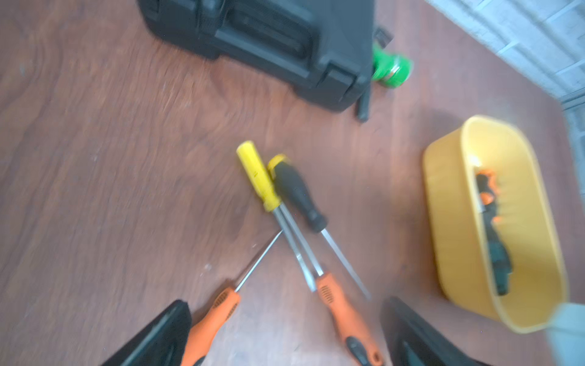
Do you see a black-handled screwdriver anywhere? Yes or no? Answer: yes
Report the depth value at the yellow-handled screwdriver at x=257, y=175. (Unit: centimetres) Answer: 20.7 centimeters
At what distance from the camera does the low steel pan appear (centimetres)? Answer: No low steel pan in view, so I can't say.
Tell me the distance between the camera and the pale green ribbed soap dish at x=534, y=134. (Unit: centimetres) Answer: There isn't a pale green ribbed soap dish in this view.
